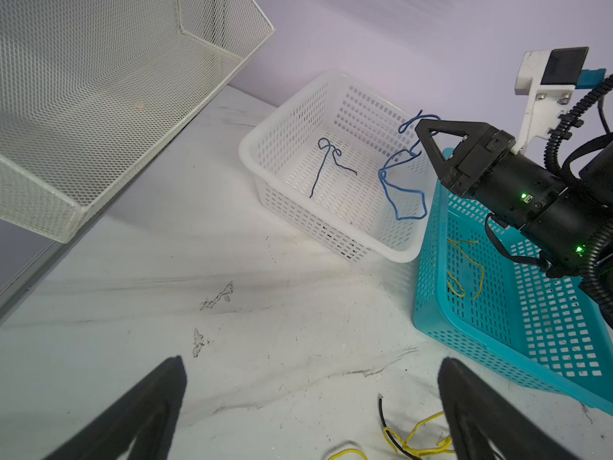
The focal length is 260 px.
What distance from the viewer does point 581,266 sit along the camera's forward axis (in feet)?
0.680

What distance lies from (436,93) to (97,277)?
61.2 cm

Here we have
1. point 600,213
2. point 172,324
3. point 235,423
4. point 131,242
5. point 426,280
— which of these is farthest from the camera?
point 426,280

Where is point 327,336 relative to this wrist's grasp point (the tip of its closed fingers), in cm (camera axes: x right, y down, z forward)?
(2.6, 8.0, 24.4)

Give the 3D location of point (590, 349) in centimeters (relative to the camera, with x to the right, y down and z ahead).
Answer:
(38.5, 15.1, 33.8)

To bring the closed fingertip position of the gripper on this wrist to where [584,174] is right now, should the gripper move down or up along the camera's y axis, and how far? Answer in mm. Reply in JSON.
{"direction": "up", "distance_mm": 92}

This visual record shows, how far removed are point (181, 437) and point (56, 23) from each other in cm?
36.0

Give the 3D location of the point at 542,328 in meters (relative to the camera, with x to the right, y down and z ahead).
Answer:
(0.375, 0.146, 0.400)

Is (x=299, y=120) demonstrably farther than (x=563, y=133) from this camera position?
Yes

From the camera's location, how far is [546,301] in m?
0.416

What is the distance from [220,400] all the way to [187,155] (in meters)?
0.335

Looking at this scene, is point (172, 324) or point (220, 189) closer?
point (172, 324)

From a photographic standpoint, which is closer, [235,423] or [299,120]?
[235,423]

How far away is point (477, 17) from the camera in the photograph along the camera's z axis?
0.407 m

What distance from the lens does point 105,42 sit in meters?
0.267

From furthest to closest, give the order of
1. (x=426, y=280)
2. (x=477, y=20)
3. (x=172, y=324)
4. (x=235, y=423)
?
(x=477, y=20) → (x=426, y=280) → (x=172, y=324) → (x=235, y=423)

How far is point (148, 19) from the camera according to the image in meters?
0.305

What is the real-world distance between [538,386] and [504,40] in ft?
1.641

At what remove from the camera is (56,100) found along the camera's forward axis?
243mm

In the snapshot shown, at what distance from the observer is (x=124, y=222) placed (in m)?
0.343

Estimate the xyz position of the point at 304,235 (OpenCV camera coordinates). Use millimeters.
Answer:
(-2, 9, 411)

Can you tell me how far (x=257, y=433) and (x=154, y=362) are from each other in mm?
126

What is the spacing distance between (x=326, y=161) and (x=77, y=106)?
36.4 cm

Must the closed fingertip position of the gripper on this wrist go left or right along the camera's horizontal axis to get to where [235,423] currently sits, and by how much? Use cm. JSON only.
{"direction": "left", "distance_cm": 7.4}

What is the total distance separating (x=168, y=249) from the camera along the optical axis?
341mm

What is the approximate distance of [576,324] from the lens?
1.198 ft

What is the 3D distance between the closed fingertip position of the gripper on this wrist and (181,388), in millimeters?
47
